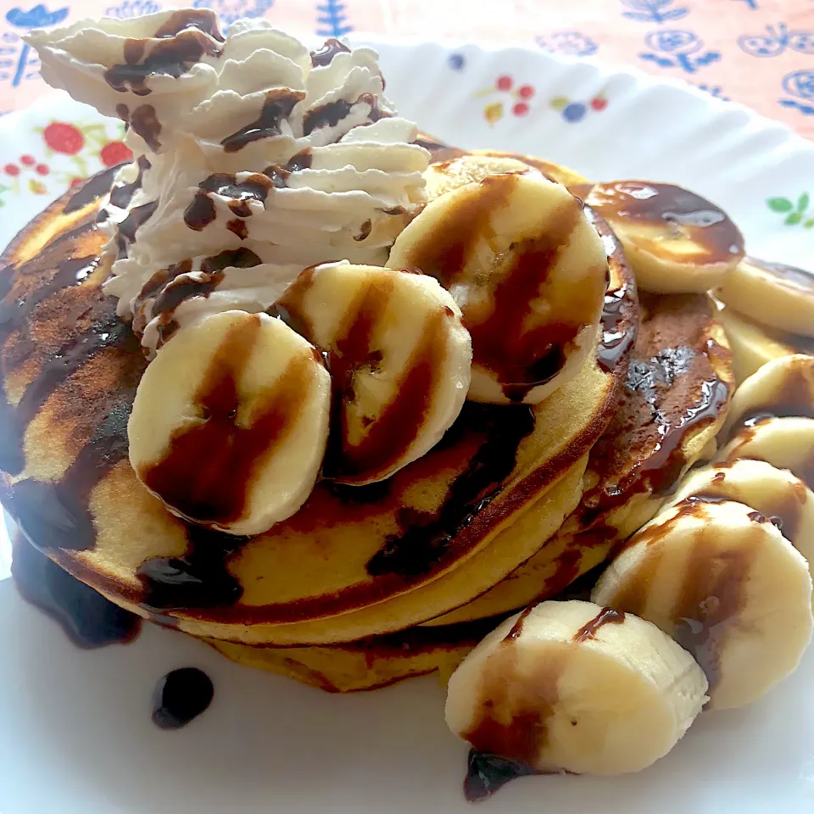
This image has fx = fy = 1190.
width check, the banana slice near (575,692) vs 6 centimetres: is it wider
No
teleop here, will the whipped cream swirl fit between the pads at 4 centimetres open?
No
Please estimate the real-world length of the banana slice near (575,692), taking its longest visible dimension. Report lengths in cm. Digits only.
4.0
